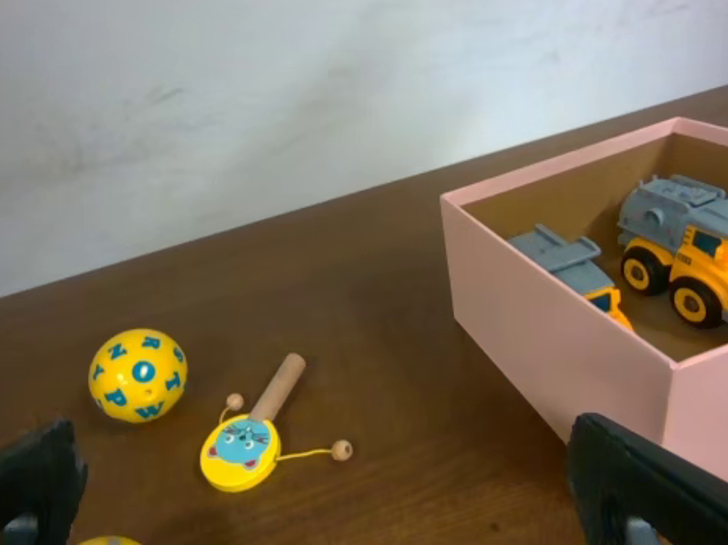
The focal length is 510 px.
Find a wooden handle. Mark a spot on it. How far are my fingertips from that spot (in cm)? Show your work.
Where the fingertips would meet: at (324, 444), depth ≈ 9.5 cm
Wooden handle: at (290, 370), depth ≈ 35.6 cm
Ahead = object depth - fingertip depth = 35.6 - 9.5 = 26.1 cm
Right of the fingertips ≈ -2.6 cm
Down from the fingertips ≈ 4.1 cm
Total distance = √(ahead² + right² + down²) = √(26.1² + (-2.6)² + 4.1²) = 26.5 cm
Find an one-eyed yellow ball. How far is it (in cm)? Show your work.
Pixel: (141, 363)
Edges: (103, 410), (172, 341)
Size in pixels = √((172 - 103)² + (410 - 341)²) = 98 px
True size ≈ 6.1 cm
Depth = focal length × true size / size in pixels = 510 × 6.1 / 98 = 31.7 cm
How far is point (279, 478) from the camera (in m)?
0.298
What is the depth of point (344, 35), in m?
0.552
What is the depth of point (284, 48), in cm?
54.6
